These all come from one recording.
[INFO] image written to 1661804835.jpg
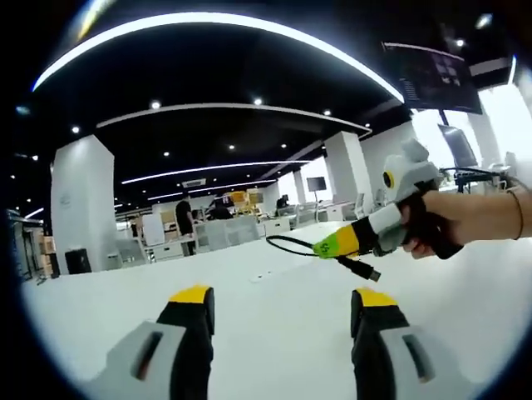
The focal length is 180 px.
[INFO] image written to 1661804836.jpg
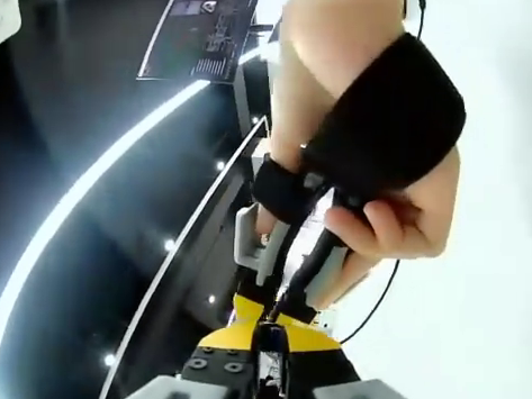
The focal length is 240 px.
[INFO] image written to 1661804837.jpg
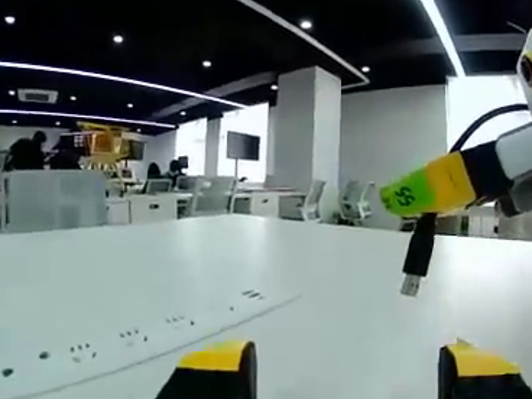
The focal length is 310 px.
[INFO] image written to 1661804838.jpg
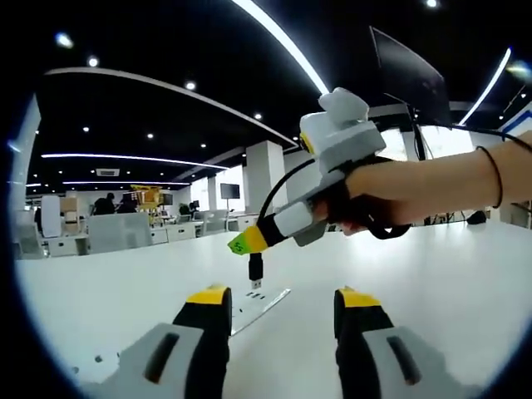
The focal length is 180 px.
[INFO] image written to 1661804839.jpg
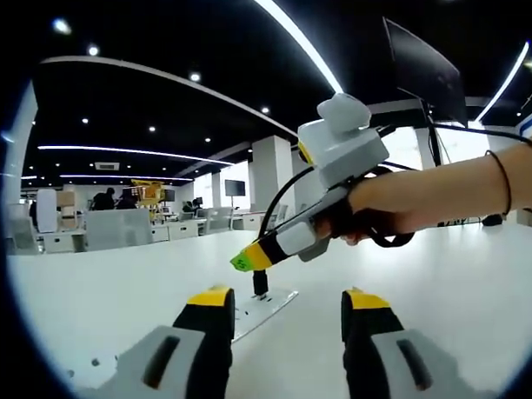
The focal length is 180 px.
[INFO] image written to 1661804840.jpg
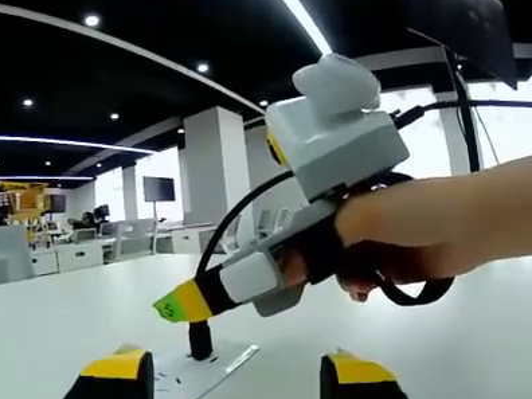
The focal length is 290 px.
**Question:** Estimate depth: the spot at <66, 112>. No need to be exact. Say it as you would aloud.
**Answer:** Eleven feet

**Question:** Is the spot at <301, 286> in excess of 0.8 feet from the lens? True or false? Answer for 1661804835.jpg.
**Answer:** True

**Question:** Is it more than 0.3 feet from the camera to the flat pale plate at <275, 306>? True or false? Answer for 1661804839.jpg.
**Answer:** True

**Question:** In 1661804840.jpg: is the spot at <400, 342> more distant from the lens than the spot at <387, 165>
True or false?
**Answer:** True

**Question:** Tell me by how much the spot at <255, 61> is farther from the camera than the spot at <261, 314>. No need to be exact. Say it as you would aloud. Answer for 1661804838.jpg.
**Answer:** Six feet

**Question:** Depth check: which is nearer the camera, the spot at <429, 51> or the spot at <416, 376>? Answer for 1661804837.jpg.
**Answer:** The spot at <416, 376>

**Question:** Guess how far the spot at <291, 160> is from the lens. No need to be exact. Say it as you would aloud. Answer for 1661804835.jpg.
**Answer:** Nineteen feet

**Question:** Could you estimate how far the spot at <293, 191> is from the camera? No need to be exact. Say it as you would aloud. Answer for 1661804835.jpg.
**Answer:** Nineteen feet

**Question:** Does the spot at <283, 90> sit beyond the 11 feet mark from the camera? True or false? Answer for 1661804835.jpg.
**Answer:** False

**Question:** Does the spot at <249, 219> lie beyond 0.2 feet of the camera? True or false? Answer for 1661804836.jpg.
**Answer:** True

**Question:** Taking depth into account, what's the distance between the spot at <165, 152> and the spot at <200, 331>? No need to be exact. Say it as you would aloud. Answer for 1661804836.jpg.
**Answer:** Eleven feet

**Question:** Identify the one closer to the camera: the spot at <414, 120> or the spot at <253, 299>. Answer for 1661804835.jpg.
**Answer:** The spot at <253, 299>

